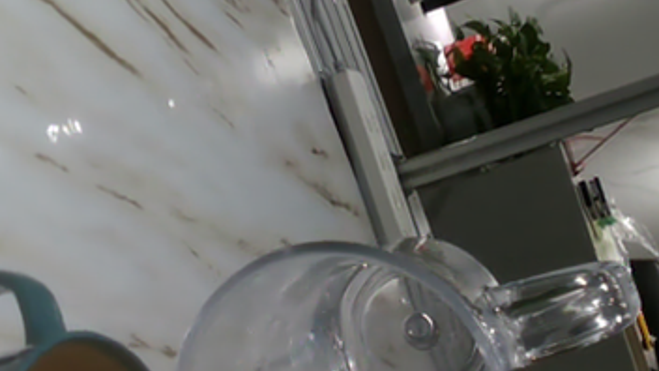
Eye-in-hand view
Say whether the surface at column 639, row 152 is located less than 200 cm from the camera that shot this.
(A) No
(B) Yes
(A)
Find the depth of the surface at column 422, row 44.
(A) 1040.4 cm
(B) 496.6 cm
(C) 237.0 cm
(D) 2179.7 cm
(C)
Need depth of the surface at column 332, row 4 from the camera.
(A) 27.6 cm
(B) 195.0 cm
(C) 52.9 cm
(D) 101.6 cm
(D)
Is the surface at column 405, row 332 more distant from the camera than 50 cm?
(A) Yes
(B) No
(B)
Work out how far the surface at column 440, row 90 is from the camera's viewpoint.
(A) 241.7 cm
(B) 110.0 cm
(A)
